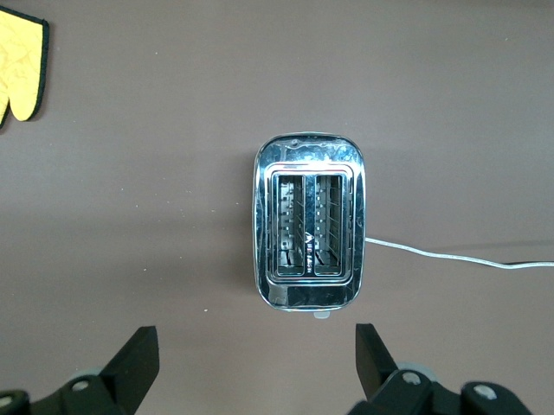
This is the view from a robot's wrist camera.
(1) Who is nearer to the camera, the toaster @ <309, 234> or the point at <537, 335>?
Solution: The toaster @ <309, 234> sits closer.
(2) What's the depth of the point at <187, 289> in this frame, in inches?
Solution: Somewhere near 25.5 in.
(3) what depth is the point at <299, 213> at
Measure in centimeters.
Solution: 49.4 cm, roughly.
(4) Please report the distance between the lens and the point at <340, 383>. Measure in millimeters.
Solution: Somewhere near 673 mm.
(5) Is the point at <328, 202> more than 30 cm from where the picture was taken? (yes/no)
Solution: yes
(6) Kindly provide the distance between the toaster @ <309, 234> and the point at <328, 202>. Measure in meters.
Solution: Just about 0.077 m.
